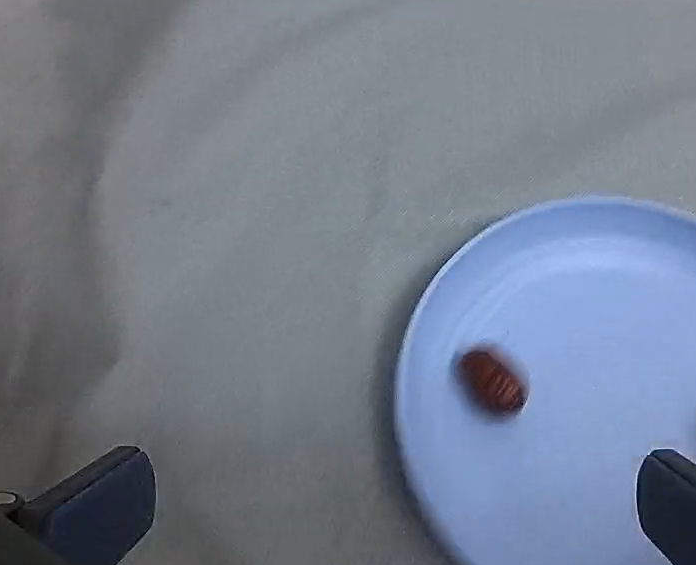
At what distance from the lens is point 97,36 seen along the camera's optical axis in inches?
12.21

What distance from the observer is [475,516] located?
27.6 centimetres

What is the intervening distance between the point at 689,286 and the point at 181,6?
1.012ft

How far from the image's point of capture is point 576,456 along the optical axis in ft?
0.956

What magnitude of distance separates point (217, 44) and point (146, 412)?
0.699 feet

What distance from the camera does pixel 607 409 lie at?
0.302 metres

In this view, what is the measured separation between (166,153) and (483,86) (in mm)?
179

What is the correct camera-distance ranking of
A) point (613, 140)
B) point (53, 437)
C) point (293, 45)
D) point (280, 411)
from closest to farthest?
1. point (53, 437)
2. point (280, 411)
3. point (613, 140)
4. point (293, 45)

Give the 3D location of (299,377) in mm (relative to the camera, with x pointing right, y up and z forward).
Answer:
(-21, -41, 317)

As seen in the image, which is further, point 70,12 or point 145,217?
point 145,217

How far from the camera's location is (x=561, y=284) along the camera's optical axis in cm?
33.0

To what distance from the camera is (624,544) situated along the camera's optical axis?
0.270 meters

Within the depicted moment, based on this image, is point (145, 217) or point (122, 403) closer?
point (122, 403)

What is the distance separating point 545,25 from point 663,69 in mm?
78

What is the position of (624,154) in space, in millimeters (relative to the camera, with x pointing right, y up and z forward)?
(148, 69, 377)

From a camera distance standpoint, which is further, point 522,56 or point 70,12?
point 522,56

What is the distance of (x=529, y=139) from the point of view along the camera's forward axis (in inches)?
15.11

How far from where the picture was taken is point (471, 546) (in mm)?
263

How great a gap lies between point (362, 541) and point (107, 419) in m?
0.119

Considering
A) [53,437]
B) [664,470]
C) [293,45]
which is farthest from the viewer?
[293,45]

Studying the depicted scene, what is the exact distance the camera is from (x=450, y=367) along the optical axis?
1.007 feet

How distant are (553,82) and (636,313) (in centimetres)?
15.5

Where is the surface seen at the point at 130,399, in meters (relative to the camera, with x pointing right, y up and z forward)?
(-0.095, -0.050, 0.310)
